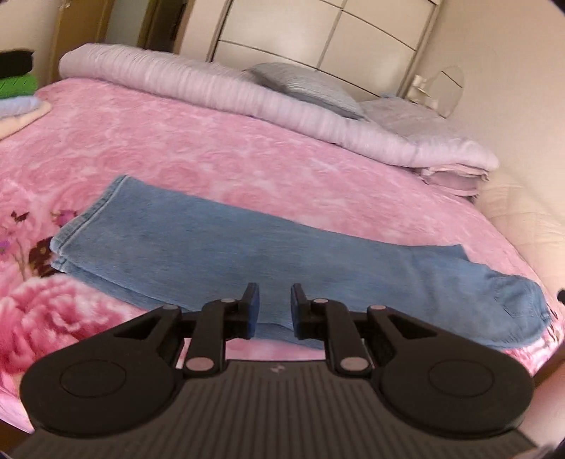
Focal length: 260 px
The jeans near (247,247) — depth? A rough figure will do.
~33 cm
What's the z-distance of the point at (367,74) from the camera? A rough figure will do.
~195 cm
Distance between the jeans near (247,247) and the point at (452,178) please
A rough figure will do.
~116 cm
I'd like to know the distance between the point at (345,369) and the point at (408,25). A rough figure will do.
~271 cm
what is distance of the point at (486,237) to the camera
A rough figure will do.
~84 cm
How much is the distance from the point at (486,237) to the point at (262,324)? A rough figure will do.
~102 cm
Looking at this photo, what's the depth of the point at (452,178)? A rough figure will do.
~107 cm
